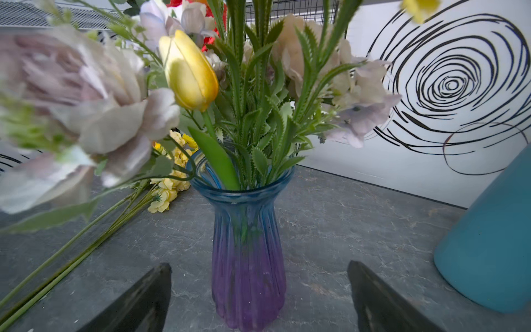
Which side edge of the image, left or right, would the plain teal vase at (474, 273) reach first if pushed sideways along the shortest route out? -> Right
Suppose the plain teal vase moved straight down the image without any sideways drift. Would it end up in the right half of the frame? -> Yes
